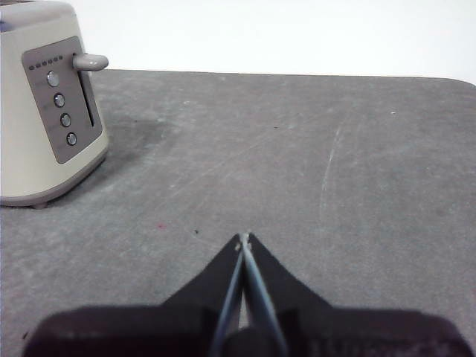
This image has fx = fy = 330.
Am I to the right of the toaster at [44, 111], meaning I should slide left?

Yes

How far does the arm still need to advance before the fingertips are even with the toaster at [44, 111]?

21 centimeters

